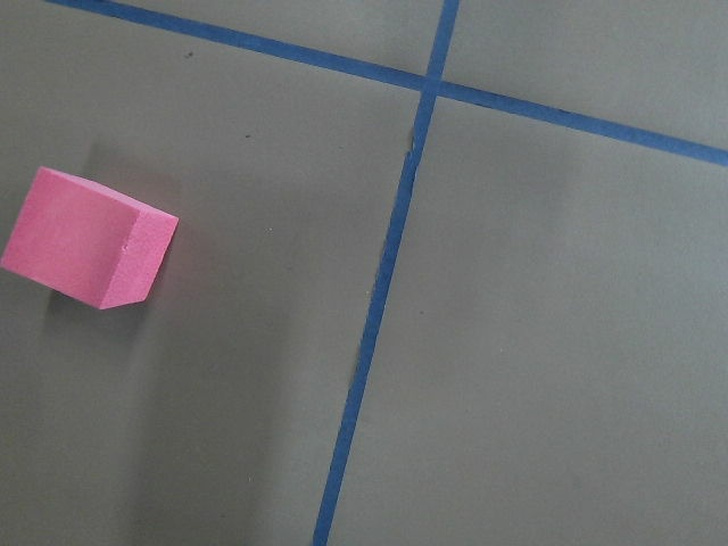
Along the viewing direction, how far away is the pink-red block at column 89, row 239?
28.9 centimeters
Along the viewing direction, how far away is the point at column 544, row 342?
34.9 centimeters
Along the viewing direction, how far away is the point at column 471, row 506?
35.1 centimeters
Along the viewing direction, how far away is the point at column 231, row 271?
34.7 centimeters
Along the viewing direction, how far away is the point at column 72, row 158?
34.6 centimeters
